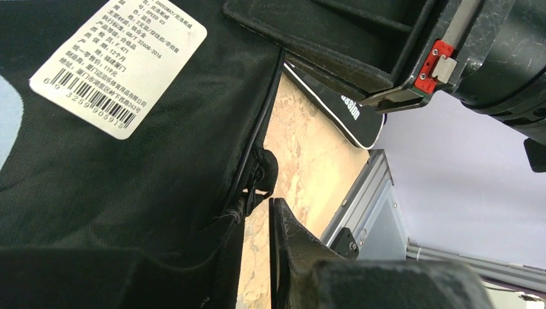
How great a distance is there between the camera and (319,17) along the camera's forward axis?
0.394 feet

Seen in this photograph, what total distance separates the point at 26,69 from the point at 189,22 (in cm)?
5.9

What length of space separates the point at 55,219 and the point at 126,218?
0.073ft

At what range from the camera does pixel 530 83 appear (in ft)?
0.388

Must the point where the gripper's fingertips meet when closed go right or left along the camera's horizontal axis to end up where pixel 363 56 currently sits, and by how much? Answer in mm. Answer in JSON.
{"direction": "right", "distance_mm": 46}

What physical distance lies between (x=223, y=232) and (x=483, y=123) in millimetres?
495

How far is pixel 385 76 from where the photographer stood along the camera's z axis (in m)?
0.110

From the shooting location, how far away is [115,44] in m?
0.103

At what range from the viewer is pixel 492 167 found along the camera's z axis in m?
0.471

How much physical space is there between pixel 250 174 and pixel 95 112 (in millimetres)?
67

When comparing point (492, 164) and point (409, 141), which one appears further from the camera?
point (409, 141)

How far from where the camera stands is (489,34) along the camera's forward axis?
0.100 meters

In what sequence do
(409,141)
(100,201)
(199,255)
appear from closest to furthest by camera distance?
(199,255) < (100,201) < (409,141)

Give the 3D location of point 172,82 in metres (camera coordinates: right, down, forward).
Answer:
(-0.043, -0.030, 0.112)

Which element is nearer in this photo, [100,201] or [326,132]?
[100,201]

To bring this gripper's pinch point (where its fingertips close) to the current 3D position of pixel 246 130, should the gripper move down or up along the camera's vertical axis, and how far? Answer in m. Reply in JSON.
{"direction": "up", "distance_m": 0.037}

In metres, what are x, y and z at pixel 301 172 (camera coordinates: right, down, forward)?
(0.036, 0.022, 0.407)

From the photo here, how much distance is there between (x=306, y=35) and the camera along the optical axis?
0.121m

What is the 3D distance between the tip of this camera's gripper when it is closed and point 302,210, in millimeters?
271

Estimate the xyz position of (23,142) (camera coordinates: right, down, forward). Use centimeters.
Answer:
(-8.5, -0.5, 9.2)

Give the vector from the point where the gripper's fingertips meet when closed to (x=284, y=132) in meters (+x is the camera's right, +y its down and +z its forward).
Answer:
(0.017, -0.059, 0.231)

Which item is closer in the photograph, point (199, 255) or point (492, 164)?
point (199, 255)

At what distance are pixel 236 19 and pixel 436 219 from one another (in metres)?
0.648

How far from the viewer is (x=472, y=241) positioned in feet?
1.936

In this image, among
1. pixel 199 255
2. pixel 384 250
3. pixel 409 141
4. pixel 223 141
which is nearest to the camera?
pixel 199 255

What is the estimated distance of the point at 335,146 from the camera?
0.468m

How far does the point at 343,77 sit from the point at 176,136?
0.079 m
